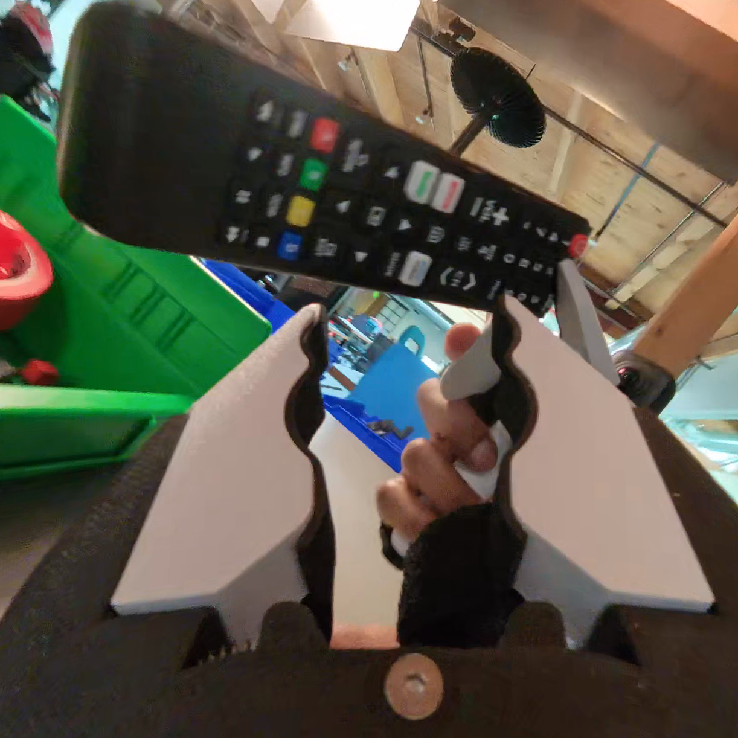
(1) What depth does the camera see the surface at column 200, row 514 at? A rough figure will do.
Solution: About 8 cm.
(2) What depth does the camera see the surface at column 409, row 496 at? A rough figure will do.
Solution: About 25 cm.
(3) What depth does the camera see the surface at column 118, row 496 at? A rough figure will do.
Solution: About 8 cm.
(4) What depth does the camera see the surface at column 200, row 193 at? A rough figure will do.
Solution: About 11 cm.
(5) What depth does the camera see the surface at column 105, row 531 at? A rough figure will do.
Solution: About 8 cm.
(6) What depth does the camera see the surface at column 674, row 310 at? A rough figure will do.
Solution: About 163 cm.
